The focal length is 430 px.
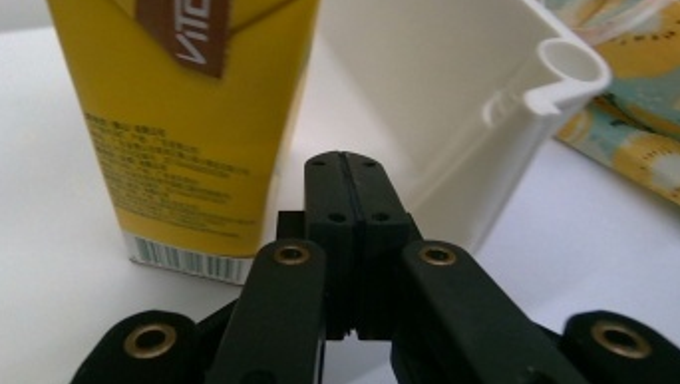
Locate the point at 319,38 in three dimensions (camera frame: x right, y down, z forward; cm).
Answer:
(-1.1, -7.7, 21.6)

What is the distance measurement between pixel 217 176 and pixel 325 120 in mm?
103

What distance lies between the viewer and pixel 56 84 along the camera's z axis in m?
0.168

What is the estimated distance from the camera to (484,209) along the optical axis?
120 mm

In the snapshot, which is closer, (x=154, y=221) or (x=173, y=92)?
(x=173, y=92)

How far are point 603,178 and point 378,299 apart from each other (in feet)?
0.589

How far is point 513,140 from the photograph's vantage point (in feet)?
0.343

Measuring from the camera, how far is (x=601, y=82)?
4.29 inches

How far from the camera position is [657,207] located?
0.212 meters

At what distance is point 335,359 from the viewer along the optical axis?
0.438 feet

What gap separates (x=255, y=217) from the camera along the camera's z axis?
98 mm

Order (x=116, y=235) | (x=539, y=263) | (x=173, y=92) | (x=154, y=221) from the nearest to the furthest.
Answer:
(x=173, y=92) → (x=154, y=221) → (x=116, y=235) → (x=539, y=263)

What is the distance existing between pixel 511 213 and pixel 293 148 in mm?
96

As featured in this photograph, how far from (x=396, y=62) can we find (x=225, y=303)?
113 millimetres

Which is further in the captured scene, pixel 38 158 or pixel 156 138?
pixel 38 158

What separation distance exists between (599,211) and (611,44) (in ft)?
0.236

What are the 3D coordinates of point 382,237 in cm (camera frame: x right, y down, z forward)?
(0.8, 0.8, 7.9)

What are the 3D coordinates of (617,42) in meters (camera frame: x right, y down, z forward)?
(0.113, -0.061, 0.182)

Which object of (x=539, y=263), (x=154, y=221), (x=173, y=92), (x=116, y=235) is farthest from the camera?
(x=539, y=263)

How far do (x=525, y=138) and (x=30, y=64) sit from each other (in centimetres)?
19.0

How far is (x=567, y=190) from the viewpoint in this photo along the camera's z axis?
0.204 meters

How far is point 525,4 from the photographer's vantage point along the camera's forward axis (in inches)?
4.87

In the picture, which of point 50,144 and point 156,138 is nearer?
point 156,138
